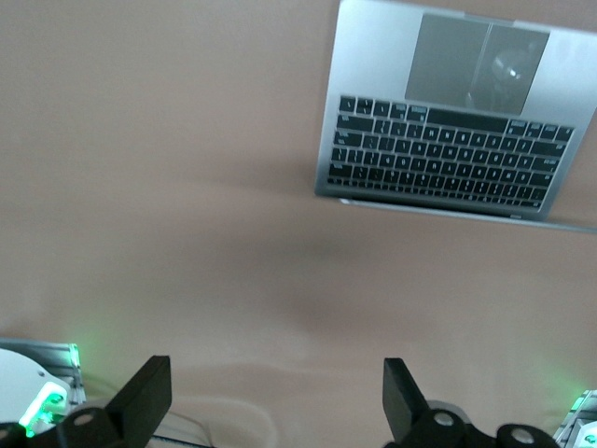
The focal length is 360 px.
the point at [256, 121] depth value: 40.0 centimeters
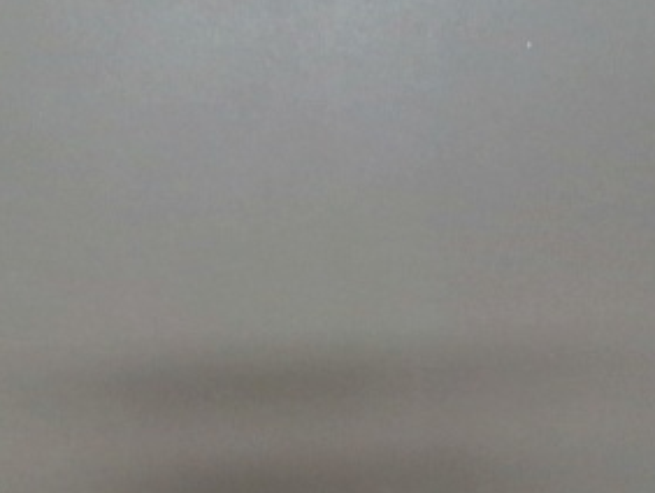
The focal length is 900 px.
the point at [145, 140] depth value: 52.7 centimeters
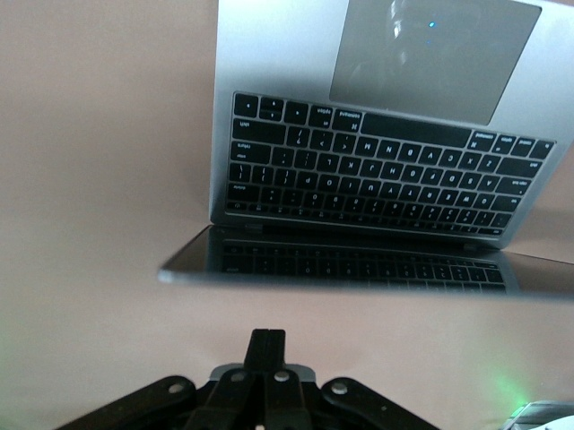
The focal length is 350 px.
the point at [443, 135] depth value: 28.3 centimeters
